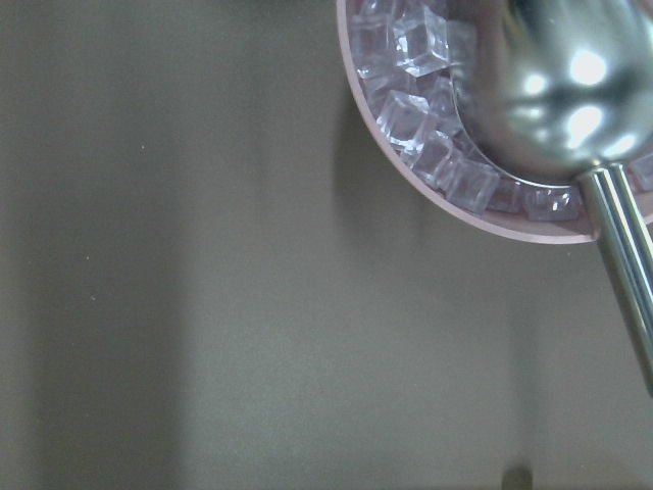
distance camera to the spot at pixel (588, 152): 197 millimetres
depth at the spot at pixel (355, 442): 312 millimetres
viewer distance to the spot at pixel (31, 266): 284 millimetres
which farther the spot at pixel (538, 196) vs the spot at pixel (166, 309): the spot at pixel (166, 309)
